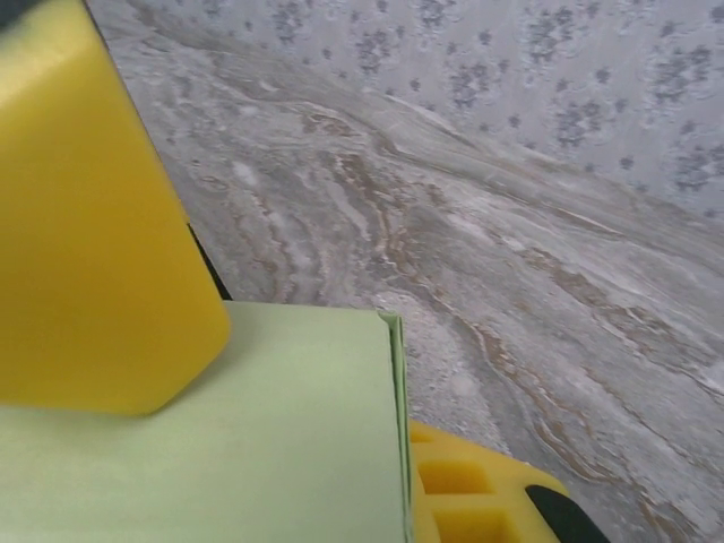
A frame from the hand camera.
sensor-to-surface at (603, 117) distance:
41.7 centimeters.
camera range to the surface at (395, 380):
6.1 centimeters.
the surface at (455, 36)/the surface at (63, 75) closer to camera:
The surface at (63, 75).
the surface at (398, 118) distance to camera:
43.8 centimeters.
measured depth of the surface at (680, 381):
22.6 centimeters.
the surface at (298, 225) distance from viewpoint:
26.5 centimeters.
